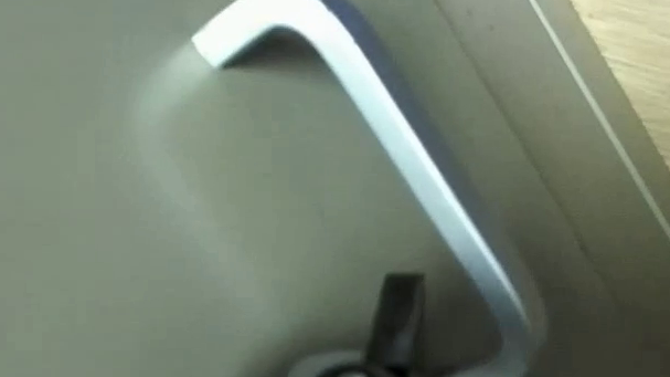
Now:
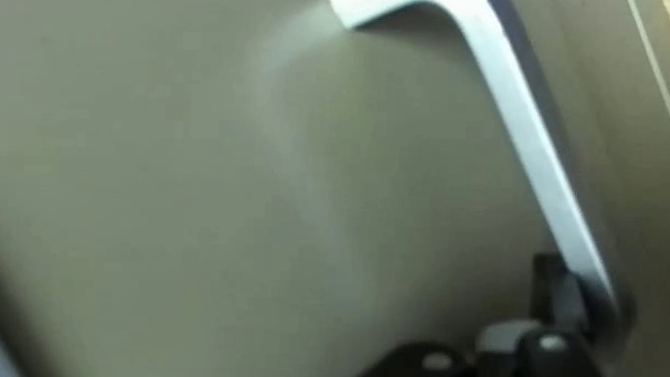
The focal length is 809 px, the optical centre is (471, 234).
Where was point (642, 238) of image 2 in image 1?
[585, 243]
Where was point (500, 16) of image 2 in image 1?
[358, 29]
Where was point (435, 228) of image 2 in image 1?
[345, 252]
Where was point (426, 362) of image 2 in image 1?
on the gripper
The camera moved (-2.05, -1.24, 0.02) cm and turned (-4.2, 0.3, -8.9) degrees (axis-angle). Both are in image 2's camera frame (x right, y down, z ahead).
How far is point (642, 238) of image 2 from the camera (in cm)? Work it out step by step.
In image 1: (585, 243)
Lens distortion: small
Without the rotation = (585, 243) rotated by (4.2, -0.3, 8.9) degrees = (583, 201)
Parallax in x = 583 − 642 = -59 px
Pixels from centre = 583 − 471 = 112 px
Depth = (focal length × move right − pixels from centre × move ahead) ÷ parallax = (809 × (-2.05) − 112 × 0.02) ÷ (-59) = (-1658.45 − 2.24) ÷ (-59) = -1660.69 ÷ (-59) = 28.1 cm
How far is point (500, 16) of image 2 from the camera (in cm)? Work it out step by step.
In image 1: (358, 29)
Lens distortion: small
Without the rotation = (358, 29) rotated by (4.2, -0.3, 8.9) degrees = (390, -51)
Parallax in x = 390 − 500 = -110 px
Pixels from centre = 390 − 471 = -81 px
Depth = (focal length × move right − pixels from centre × move ahead) ÷ parallax = (809 × (-2.05) − (-81) × 0.02) ÷ (-110) = (-1658.45 − (-1.62)) ÷ (-110) = -1656.83 ÷ (-110) = 15.1 cm
